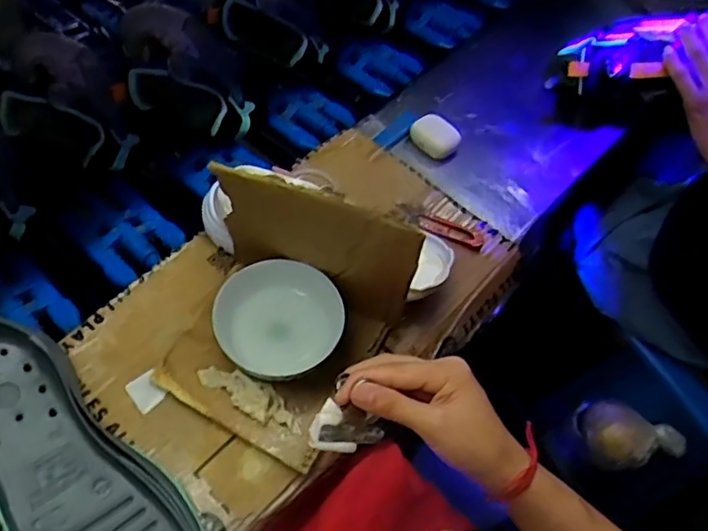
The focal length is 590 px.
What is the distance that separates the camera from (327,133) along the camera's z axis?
78.6 cm

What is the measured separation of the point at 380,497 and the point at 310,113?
1.636 ft

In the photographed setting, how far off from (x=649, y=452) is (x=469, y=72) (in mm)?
592

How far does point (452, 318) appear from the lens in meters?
0.60

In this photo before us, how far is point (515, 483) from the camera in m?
0.38

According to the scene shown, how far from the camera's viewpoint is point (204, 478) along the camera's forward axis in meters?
0.50

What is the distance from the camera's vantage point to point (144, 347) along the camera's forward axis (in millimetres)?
547

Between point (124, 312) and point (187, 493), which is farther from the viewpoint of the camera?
point (124, 312)

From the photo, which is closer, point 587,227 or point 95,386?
point 95,386

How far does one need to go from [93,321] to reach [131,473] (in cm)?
16.5

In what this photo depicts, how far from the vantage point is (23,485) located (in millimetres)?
429

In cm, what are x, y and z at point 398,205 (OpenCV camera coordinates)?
(4.8, -6.7, 66.2)

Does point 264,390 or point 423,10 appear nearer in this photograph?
point 264,390

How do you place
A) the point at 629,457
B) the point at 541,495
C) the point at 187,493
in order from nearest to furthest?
the point at 541,495 < the point at 187,493 < the point at 629,457

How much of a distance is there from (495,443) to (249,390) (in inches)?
8.73

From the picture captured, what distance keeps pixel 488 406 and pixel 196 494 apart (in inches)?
9.95

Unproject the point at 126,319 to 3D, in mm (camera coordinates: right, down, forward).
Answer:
(-220, 52, 562)

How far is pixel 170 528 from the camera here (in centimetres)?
44.7

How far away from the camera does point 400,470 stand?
0.55 meters

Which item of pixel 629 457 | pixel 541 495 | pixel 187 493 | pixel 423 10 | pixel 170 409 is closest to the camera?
pixel 541 495

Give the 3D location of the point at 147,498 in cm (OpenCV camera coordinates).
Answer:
(-16.1, 18.2, 45.5)

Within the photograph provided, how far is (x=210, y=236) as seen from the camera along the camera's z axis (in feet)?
2.01

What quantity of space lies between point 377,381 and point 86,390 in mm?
282
